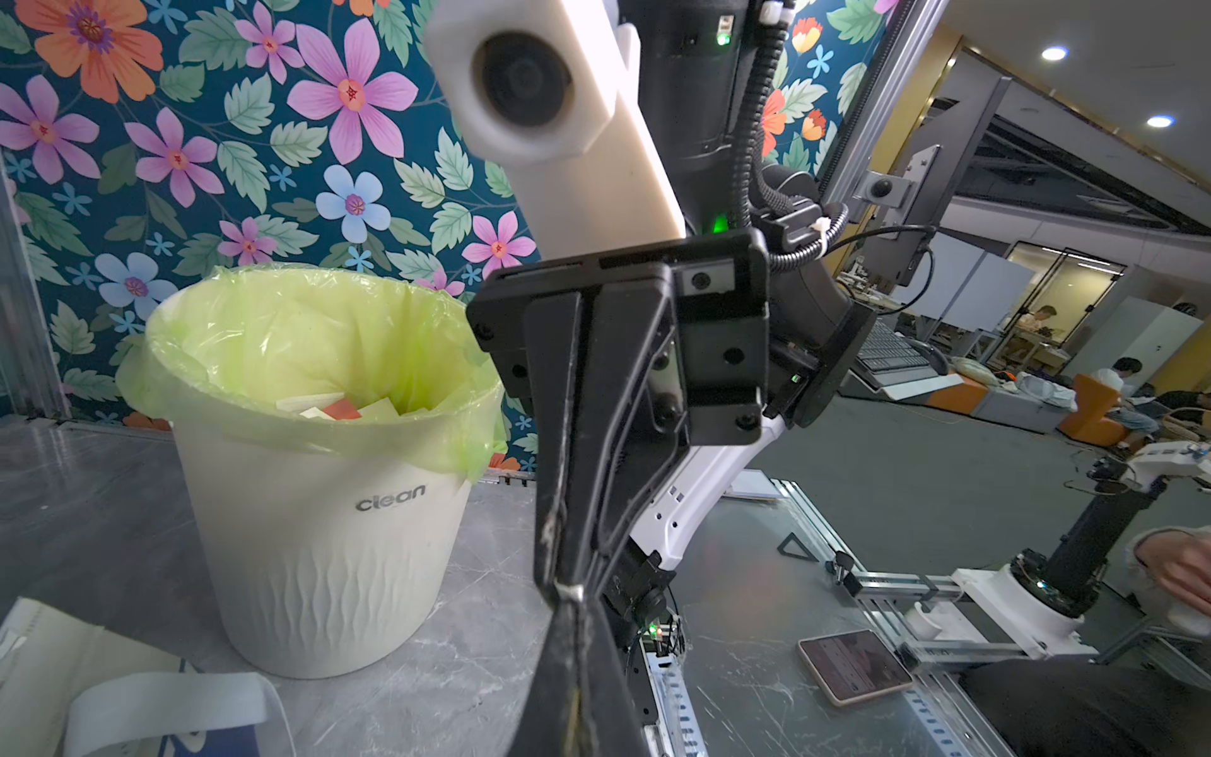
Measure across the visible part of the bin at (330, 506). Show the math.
Real size ≈ 37.3 cm
Edges: (258, 266), (416, 628)
Size in pixels = √((416 − 258)² + (628 − 266)²) = 395 px
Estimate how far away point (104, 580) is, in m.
0.429
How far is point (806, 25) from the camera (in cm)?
54.2
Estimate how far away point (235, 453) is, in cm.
26.7
